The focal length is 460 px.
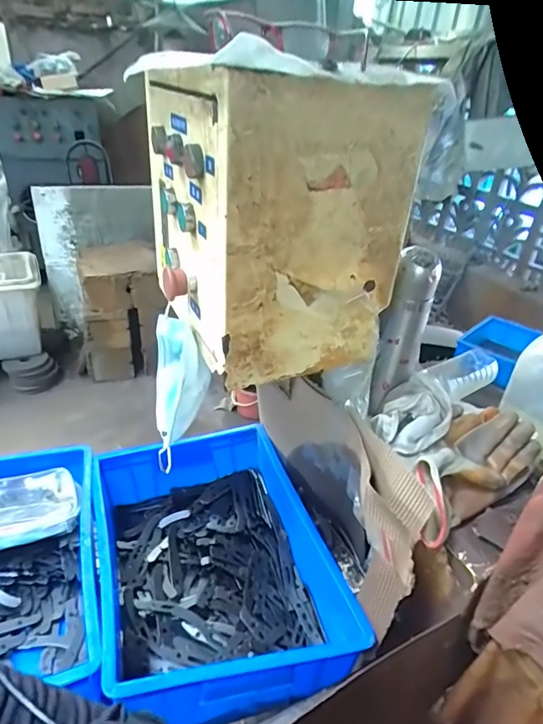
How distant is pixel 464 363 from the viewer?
79.7cm

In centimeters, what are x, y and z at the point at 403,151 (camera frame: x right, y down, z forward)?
(12.5, -19.9, 43.7)

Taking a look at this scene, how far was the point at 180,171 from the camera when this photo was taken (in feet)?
1.601

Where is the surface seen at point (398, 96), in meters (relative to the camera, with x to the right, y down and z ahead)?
(0.111, -0.232, 0.404)

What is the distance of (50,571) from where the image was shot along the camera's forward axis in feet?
2.289

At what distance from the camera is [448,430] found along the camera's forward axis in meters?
0.581

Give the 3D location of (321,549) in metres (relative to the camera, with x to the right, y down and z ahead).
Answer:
(0.075, 0.283, 0.699)

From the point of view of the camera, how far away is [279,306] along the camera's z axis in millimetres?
463

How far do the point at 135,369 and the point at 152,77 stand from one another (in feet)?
6.016

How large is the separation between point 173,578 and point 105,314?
1.585 m

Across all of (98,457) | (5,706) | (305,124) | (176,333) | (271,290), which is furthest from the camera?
(98,457)

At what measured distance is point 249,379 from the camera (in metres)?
0.497

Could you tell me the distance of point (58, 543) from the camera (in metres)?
0.716

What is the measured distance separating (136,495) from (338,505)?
367mm

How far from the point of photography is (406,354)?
641 millimetres

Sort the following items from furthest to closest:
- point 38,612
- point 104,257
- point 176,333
point 104,257
point 38,612
point 176,333

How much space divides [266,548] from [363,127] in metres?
0.607

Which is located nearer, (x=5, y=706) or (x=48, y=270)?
(x=5, y=706)

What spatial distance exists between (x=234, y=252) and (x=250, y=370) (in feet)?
0.436

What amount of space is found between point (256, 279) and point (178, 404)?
19.8 centimetres

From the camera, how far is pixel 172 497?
0.840 m

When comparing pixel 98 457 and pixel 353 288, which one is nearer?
pixel 353 288

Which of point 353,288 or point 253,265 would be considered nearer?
point 253,265
